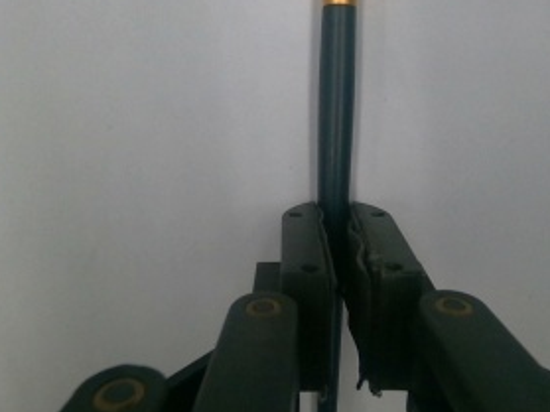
**ok so the spot at pixel (476, 300) and the pencil at pixel (336, 152), which one is further away from the camera in this shot**
The pencil at pixel (336, 152) lies farther out.

**How far apart are the spot at pixel (476, 300) and the pencil at pixel (336, 152) in real space, point to point? [centimeters]**
Looks like 4.8 cm.

**please estimate depth for the spot at pixel (515, 156)
[centimeters]**
Depth: 10.3 cm.

**distance from camera to the spot at pixel (194, 243)? [centimeters]**
That's 11.2 cm.

**What is the depth value of the spot at pixel (322, 14)? [centimeters]**
Its depth is about 9.9 cm.

